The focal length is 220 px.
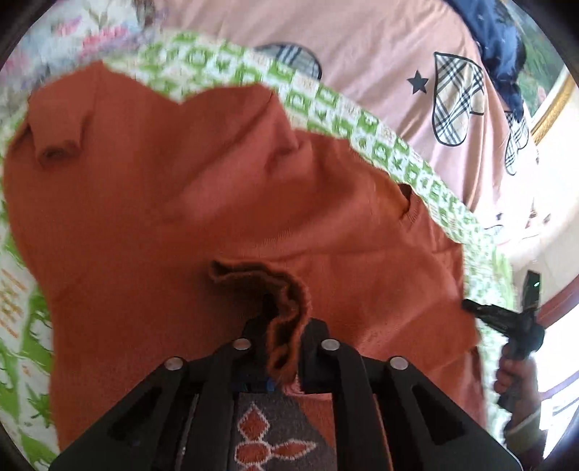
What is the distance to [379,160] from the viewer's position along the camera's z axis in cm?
31.7

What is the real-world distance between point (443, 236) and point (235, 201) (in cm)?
34.5

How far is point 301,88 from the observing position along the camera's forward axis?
10.34 inches

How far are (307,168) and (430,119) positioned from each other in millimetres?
303

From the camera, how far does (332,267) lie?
15.5cm

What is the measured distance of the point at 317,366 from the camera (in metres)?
0.072

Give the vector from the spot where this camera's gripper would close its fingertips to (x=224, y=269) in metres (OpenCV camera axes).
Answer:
(-0.031, -0.021, -0.017)

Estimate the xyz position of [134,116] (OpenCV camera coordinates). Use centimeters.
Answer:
(-11.9, -10.1, 12.6)

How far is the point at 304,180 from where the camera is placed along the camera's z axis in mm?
174

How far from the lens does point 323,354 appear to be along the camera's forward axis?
0.074 meters

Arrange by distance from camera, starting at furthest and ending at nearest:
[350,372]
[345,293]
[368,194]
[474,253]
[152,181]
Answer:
1. [474,253]
2. [368,194]
3. [345,293]
4. [152,181]
5. [350,372]

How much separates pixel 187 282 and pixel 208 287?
0.038 ft

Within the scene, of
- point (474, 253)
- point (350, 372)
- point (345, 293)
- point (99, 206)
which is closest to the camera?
point (350, 372)

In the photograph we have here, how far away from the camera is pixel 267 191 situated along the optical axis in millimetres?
157

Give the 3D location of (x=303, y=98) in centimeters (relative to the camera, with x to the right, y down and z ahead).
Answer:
(2.6, -20.3, 26.4)

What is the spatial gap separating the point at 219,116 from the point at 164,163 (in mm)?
56

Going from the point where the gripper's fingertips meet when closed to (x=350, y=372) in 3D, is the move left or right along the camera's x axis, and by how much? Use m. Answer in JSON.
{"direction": "right", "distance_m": 0.022}

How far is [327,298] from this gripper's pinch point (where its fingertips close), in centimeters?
3.1

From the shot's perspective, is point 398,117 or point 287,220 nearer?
point 287,220

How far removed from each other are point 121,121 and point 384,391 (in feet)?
0.742

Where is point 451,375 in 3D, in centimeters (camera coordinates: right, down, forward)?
(20.2, 16.0, 17.8)

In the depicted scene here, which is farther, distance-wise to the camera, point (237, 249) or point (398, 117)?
point (398, 117)

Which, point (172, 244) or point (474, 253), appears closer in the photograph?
point (172, 244)

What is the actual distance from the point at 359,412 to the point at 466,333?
12.76 inches

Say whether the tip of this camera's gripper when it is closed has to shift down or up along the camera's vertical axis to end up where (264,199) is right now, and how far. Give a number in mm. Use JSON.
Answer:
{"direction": "up", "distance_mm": 65}

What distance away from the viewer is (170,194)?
120 mm

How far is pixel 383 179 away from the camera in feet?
0.791
